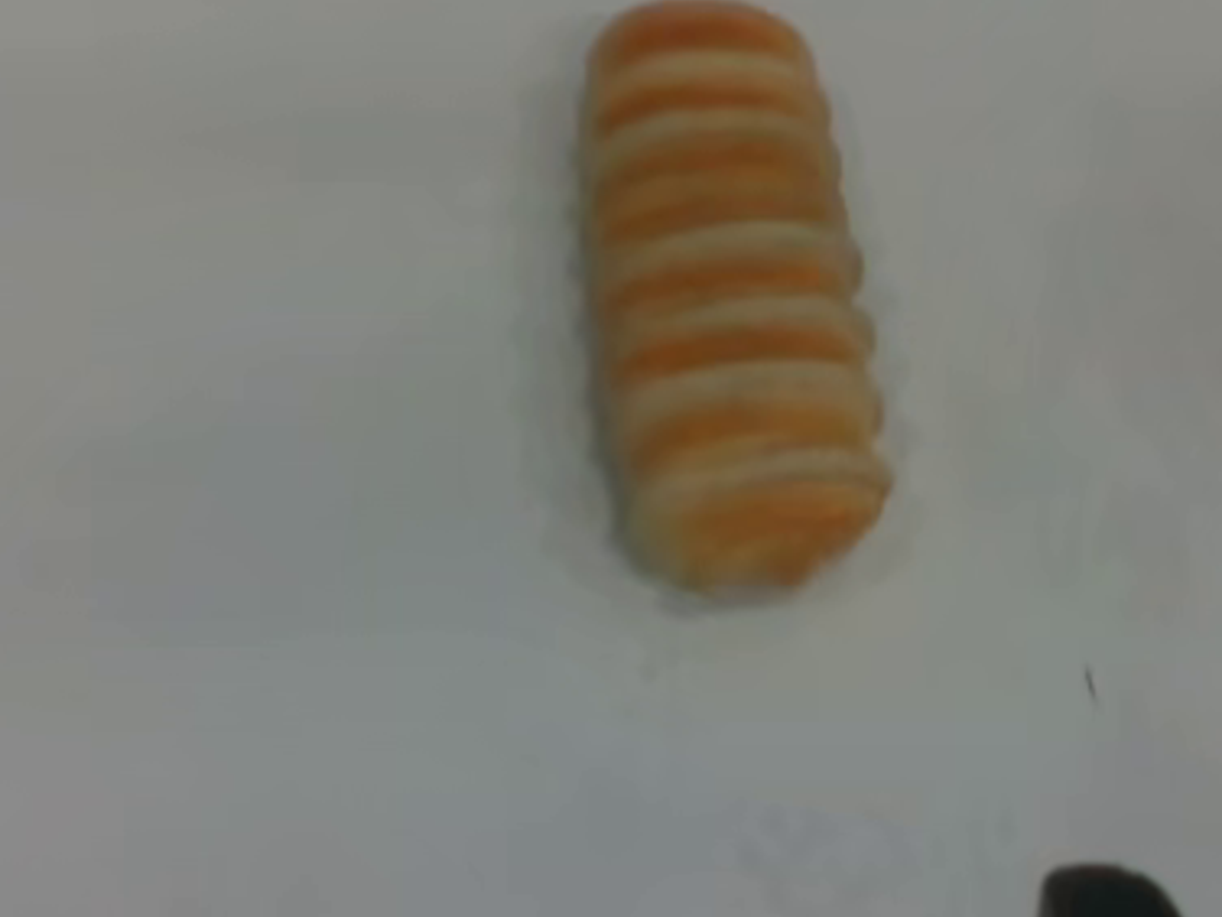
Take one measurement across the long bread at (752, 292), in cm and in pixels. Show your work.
Physical span ≈ 6.4 cm
Opposite edges: (592, 313), (863, 278)
Span in the image = √((863 - 592)² + (313 - 278)²) = 273 px
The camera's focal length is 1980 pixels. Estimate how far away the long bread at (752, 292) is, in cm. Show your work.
Depth = focal length × physical span / span in the image = 1980 × 6.4 / 273 = 46.4 cm
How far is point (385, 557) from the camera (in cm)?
45.2
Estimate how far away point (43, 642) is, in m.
0.433
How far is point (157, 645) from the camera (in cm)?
43.6
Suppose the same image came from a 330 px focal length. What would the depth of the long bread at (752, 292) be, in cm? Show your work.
Depth = focal length × physical span / span in the image = 330 × 6.4 / 273 = 7.7 cm
